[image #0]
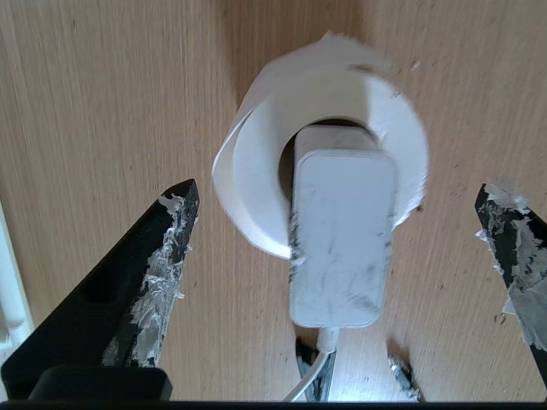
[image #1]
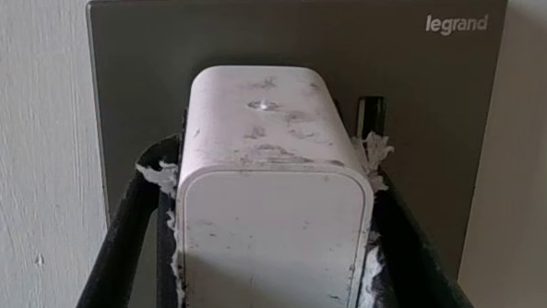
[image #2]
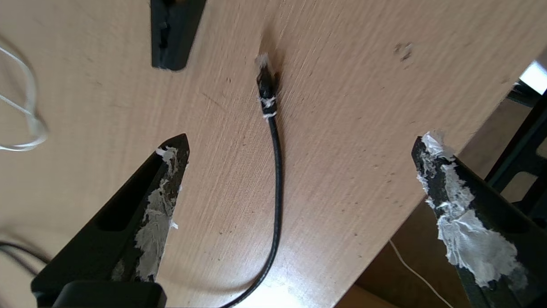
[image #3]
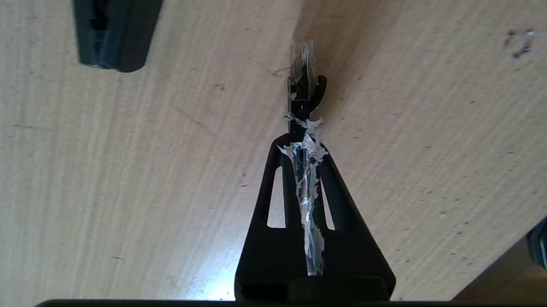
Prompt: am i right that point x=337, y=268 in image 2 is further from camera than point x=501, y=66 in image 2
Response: yes

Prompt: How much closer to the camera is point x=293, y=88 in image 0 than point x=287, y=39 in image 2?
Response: 63mm

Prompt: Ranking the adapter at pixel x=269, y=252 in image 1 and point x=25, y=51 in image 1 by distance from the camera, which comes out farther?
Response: point x=25, y=51 in image 1

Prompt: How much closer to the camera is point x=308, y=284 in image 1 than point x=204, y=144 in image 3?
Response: 45mm

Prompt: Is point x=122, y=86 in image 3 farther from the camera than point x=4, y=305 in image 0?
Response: no

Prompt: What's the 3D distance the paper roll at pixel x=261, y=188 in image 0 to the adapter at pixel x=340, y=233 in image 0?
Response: 52mm

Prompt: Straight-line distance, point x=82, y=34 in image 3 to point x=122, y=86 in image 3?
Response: 29mm

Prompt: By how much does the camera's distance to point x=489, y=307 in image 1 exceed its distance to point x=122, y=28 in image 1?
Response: 41mm

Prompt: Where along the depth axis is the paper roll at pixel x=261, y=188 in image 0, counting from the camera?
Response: 161mm

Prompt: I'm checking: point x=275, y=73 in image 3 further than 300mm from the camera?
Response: no

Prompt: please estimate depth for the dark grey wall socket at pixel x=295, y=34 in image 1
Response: 141mm

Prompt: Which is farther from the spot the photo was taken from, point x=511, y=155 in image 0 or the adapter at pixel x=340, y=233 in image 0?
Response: point x=511, y=155 in image 0

